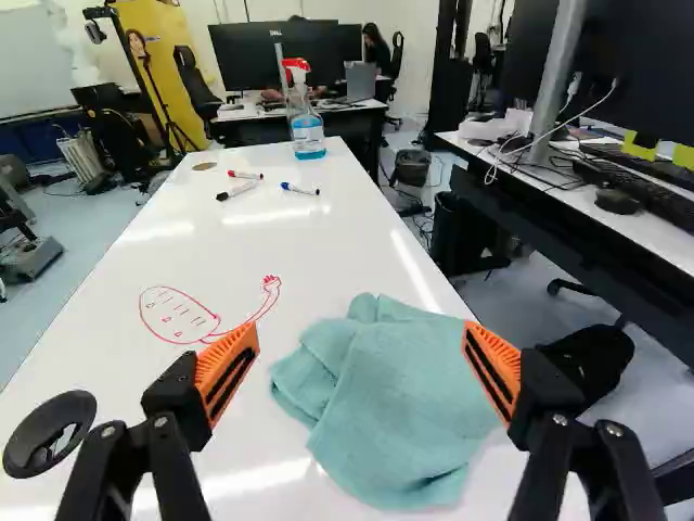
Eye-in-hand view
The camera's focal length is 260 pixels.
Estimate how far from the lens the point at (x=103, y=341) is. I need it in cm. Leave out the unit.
32.6
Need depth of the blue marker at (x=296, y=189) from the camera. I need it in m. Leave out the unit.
0.674
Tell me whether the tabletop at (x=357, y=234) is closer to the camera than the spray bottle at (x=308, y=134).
Yes
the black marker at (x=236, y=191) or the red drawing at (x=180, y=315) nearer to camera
red drawing
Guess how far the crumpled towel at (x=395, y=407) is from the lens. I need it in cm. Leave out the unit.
22.9
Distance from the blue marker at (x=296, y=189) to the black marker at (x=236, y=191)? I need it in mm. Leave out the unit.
157
